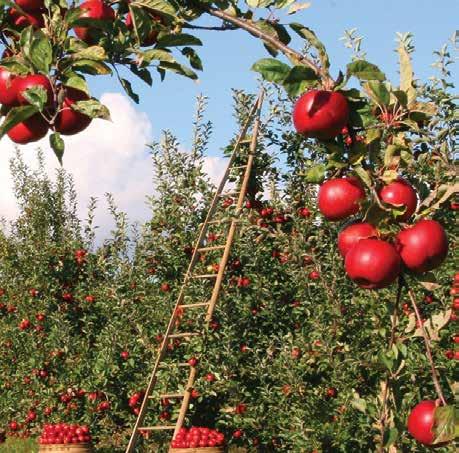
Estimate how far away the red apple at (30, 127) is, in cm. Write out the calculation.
Endpoints: (11, 140), (46, 121)
Actual size ≈ 5.3 cm
Apparent size = √((46 − 11)² + (140 − 121)²) = 40 px
Focal length ≈ 1390 px
Depth = focal length × actual size / apparent size = 1390 × 5.3 / 40 = 184.2 cm
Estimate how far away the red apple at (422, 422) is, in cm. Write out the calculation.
Endpoints: (423, 400), (420, 443)
Actual size ≈ 6.2 cm
Apparent size = √((423 − 420)² + (443 − 400)²) = 43 px
Depth = focal length × actual size / apparent size = 1390 × 6.2 / 43 = 200.4 cm
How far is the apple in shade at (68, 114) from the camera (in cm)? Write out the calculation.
Endpoints: (69, 87), (69, 135)
Actual size ≈ 6.3 cm
Apparent size = 135 − 87 = 48 px
Depth = focal length × actual size / apparent size = 1390 × 6.3 / 48 = 182.4 cm
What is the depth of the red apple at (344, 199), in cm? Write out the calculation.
Endpoints: (317, 197), (364, 197)
Actual size ≈ 6.4 cm
Apparent size = 364 − 317 = 47 px
Depth = focal length × actual size / apparent size = 1390 × 6.4 / 47 = 189.3 cm
